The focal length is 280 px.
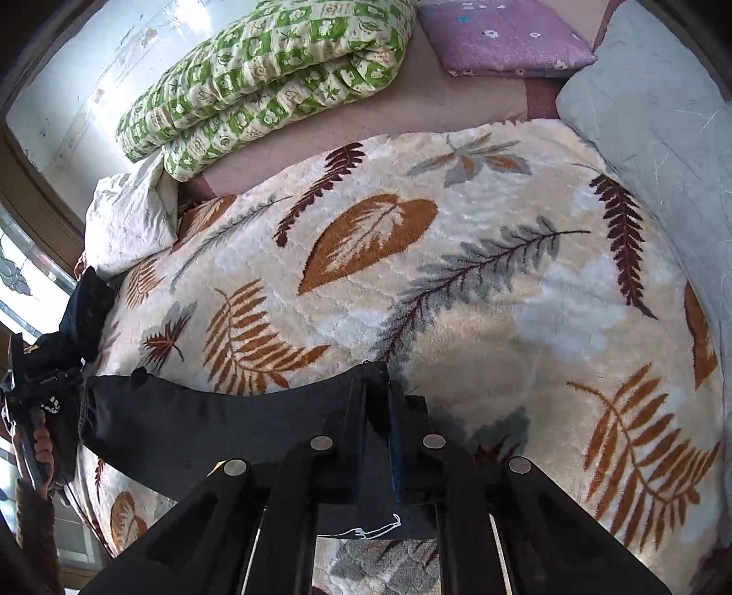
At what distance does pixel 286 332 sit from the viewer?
270 mm

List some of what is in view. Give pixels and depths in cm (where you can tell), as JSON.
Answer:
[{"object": "blanket", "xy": [525, 298], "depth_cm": 20.9}, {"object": "green quilt", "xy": [265, 77]}, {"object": "pale grey pillow", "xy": [654, 151]}, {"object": "pants", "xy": [192, 430], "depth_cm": 22.6}, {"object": "purple cushion", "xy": [503, 36]}]

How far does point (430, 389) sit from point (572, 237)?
20.5cm

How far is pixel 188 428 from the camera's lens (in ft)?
0.74

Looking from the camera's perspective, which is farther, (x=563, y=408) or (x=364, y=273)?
(x=364, y=273)

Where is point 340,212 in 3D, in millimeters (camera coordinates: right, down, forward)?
(-42, -129, 338)

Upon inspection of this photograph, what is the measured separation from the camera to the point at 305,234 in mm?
336

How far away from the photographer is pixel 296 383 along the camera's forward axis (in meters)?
0.24

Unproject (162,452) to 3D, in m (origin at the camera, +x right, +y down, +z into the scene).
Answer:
(-0.228, 0.149, 0.212)

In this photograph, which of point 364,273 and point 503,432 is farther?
point 364,273

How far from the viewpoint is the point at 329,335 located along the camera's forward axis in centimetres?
25.5

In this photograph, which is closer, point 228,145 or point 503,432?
point 503,432

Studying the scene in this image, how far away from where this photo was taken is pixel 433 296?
23.8cm

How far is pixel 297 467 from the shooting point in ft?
0.21

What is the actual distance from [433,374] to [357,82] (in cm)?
37.8

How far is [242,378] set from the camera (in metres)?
0.26

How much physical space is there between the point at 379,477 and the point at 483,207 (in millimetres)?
274

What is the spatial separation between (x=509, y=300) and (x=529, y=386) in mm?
74
